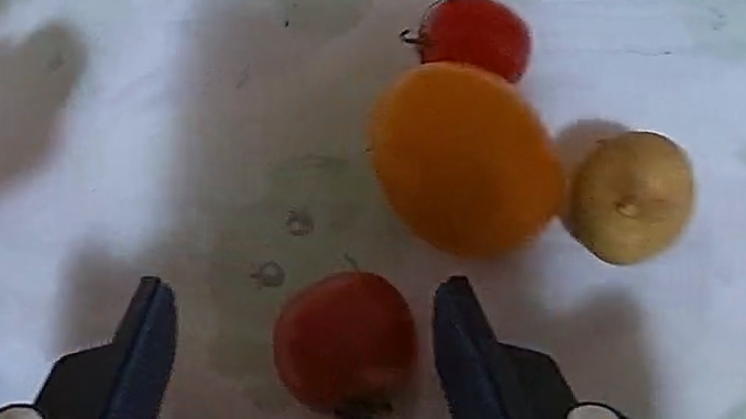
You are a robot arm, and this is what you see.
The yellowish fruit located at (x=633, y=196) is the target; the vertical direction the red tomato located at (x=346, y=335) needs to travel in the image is up.
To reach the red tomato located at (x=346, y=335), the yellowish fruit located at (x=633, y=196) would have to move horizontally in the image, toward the left.
